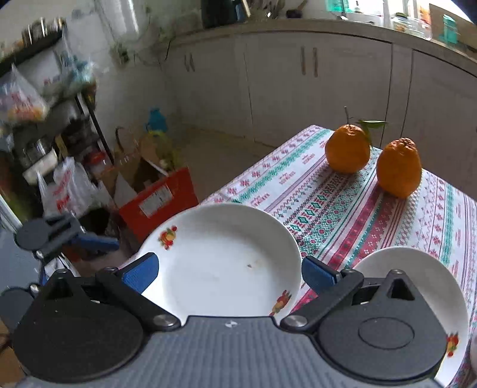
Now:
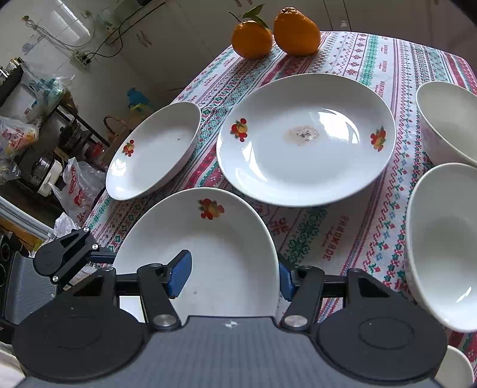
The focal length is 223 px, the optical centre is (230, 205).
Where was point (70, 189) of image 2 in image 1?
[57, 190]
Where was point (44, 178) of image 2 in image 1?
[34, 163]
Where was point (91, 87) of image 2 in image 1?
[117, 88]
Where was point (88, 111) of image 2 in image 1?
[104, 112]
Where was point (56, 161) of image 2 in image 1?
[52, 151]
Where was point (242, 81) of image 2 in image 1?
[331, 205]
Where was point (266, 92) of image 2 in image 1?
[378, 260]
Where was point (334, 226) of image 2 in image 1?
out of view
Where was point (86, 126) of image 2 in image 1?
[97, 128]
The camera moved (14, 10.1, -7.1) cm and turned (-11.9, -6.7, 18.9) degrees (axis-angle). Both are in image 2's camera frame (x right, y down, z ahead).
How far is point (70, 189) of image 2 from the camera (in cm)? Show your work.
In image 1: (57, 190)
Lens distortion: too large to triangulate
Depth by eye ≈ 102.3 cm
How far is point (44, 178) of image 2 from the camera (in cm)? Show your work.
In image 1: (34, 163)
Lens distortion: too large to triangulate
Depth by eye ≈ 97.6 cm
